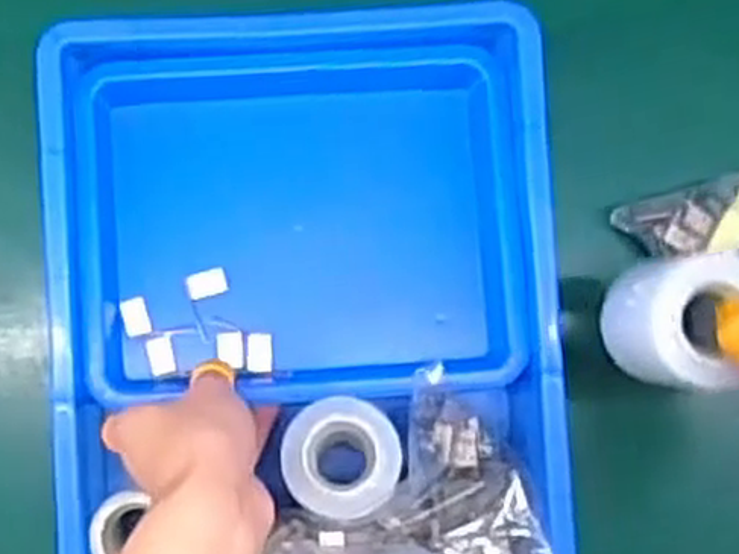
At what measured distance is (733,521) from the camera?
0.66 metres

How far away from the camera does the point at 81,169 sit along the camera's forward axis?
550 mm

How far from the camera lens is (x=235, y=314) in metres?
0.57

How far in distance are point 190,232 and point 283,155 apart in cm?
6.3

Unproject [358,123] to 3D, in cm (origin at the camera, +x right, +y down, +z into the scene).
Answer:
(-0.6, -8.0, 59.3)

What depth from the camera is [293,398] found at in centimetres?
56.4

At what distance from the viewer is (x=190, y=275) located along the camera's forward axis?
571 millimetres

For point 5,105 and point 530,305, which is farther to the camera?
point 5,105

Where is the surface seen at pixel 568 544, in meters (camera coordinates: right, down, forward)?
(0.095, 0.128, 0.546)

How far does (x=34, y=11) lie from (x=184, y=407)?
0.890 ft

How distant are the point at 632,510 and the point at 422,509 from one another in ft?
0.61

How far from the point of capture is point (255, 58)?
0.58 m

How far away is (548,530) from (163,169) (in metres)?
0.26

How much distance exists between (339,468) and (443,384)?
0.07 metres

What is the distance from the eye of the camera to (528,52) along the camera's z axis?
56.5cm

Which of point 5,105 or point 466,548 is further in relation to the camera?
point 5,105

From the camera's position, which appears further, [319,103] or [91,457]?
[319,103]

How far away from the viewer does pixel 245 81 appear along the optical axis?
57.9 centimetres

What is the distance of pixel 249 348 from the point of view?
0.56 meters

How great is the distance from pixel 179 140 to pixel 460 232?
0.15 meters

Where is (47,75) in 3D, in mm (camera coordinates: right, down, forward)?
(-154, -97, 536)
